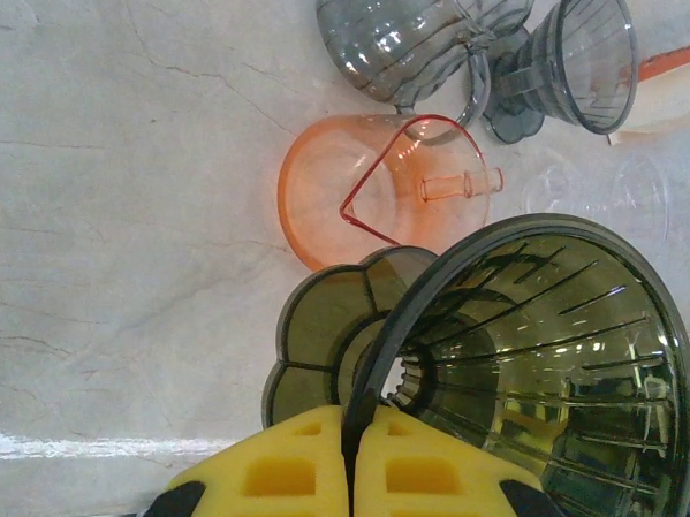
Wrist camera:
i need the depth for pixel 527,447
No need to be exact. approx. 6 in
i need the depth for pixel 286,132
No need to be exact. approx. 11 in
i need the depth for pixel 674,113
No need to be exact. approx. 17 in
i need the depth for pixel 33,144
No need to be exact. approx. 8 in
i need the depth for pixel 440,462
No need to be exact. approx. 3 in
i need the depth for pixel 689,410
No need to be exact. approx. 5 in
